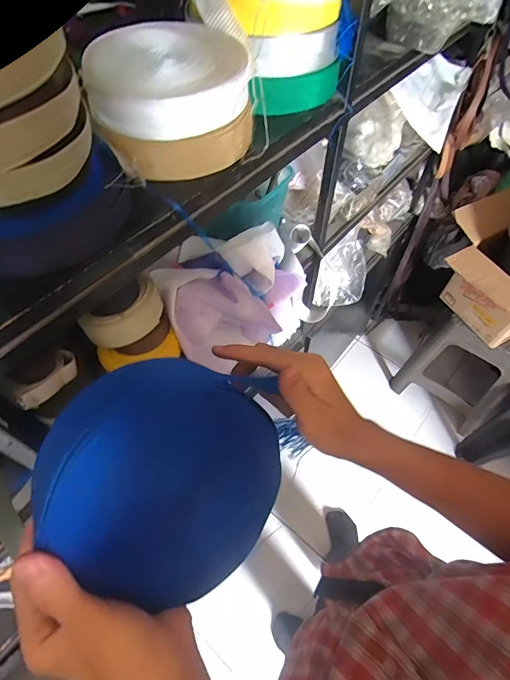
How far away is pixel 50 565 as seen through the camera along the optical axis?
0.203m

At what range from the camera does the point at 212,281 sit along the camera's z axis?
1.879ft

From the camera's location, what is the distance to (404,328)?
1.678 metres

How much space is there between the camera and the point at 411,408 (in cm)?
154.1

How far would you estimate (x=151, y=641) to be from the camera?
0.733ft

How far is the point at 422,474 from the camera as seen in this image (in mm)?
344

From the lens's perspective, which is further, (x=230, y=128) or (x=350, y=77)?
(x=350, y=77)

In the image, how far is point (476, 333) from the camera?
3.842ft

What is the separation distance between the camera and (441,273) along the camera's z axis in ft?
4.993

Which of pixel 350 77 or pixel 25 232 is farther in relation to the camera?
pixel 350 77

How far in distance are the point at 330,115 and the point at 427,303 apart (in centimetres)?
137.9

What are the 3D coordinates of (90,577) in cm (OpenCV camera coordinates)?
(-9.2, 13.3, 21.8)

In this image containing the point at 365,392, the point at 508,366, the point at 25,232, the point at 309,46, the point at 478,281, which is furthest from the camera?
the point at 365,392

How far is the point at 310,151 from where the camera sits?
0.671 m

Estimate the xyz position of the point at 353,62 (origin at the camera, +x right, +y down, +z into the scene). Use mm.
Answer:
(117, -330, 466)

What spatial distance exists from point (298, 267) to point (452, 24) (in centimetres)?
39.5

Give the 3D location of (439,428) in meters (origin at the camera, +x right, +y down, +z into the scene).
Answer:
(0.707, 0.339, 1.497)

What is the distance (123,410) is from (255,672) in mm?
1259

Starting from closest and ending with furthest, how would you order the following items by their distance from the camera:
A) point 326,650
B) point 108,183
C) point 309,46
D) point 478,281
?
point 108,183 → point 326,650 → point 309,46 → point 478,281

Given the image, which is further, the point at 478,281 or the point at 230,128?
the point at 478,281

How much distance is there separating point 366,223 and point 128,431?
0.919 m

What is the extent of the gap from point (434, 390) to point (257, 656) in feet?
3.377

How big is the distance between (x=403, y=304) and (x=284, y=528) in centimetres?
111.4
